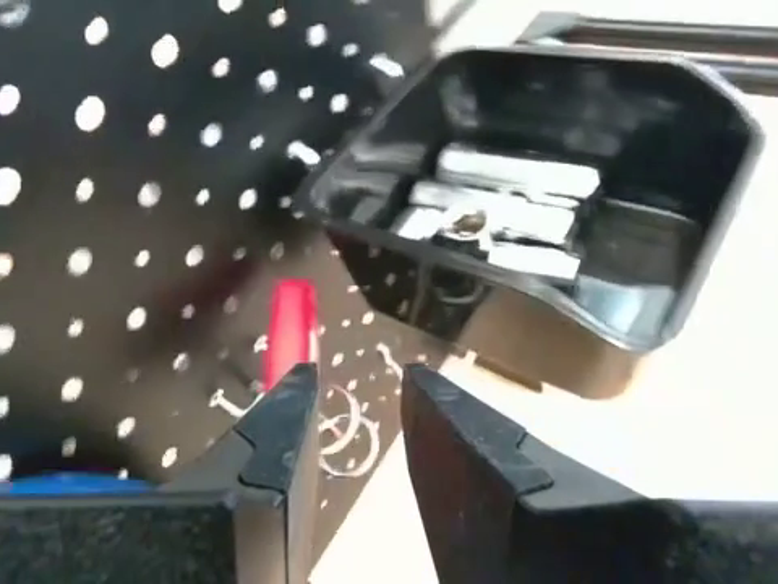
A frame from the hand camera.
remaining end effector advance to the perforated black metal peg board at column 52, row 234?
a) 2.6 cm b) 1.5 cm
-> a
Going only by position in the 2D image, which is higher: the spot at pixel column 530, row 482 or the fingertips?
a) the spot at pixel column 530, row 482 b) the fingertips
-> b
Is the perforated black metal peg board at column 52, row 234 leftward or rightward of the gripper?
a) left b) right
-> a
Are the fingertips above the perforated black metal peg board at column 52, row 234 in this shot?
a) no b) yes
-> a
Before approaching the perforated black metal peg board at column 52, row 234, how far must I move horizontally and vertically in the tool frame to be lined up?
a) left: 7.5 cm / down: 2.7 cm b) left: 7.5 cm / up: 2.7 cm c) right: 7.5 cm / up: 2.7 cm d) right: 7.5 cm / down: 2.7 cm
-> b
